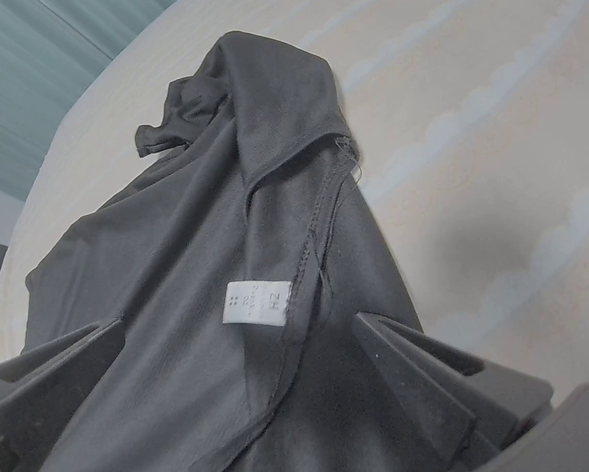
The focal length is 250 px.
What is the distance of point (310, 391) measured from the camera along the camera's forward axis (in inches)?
3.98

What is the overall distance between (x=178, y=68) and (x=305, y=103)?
0.279 metres

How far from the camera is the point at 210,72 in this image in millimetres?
186

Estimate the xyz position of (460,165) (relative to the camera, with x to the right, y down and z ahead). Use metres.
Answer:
(0.083, -0.031, 0.114)

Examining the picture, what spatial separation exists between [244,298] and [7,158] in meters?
2.346

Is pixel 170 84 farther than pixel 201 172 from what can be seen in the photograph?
Yes

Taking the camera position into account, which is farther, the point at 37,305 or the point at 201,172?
the point at 37,305

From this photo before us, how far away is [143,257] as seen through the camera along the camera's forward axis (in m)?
0.172

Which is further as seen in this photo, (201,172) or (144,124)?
(144,124)

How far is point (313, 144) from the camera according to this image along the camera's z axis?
0.137m

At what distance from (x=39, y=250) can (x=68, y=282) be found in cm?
22.5

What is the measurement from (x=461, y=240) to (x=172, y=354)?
16.2 cm

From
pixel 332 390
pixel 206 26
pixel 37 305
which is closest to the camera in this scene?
pixel 332 390

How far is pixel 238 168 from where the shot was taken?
0.523 feet

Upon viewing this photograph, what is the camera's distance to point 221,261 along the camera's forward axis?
14.4 cm

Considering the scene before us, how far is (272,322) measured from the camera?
0.112 m

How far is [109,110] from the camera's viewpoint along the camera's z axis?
0.387 meters

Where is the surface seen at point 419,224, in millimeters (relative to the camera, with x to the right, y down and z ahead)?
(58, -4, 115)

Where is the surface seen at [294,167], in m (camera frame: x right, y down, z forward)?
(0.001, -0.038, 0.137)

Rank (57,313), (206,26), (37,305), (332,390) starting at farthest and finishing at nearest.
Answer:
1. (206,26)
2. (37,305)
3. (57,313)
4. (332,390)

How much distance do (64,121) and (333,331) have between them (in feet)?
4.412

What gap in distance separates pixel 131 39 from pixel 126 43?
0.037m

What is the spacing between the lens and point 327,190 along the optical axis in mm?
130
